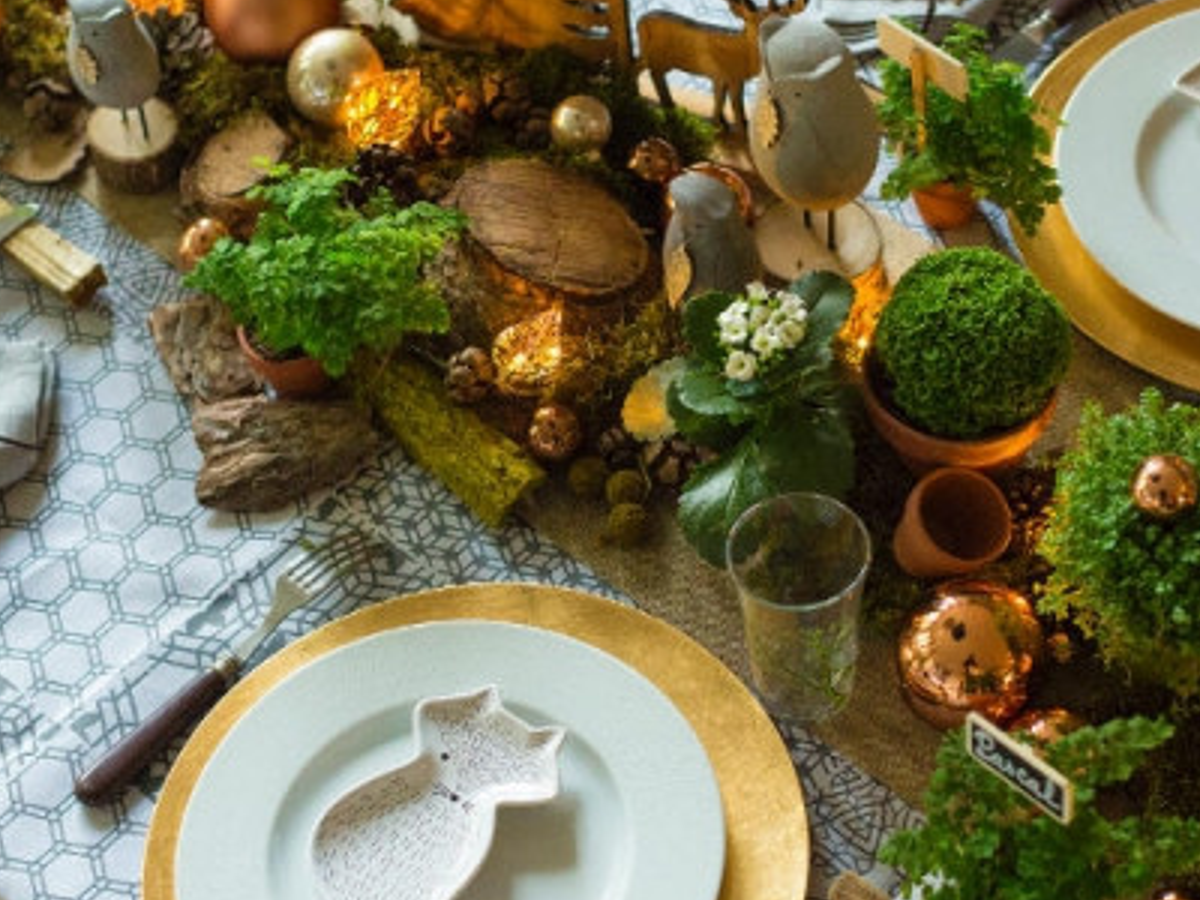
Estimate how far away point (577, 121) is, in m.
1.52
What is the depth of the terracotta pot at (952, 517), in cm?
131.7
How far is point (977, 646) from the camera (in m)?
1.25
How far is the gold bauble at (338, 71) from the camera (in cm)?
157.7
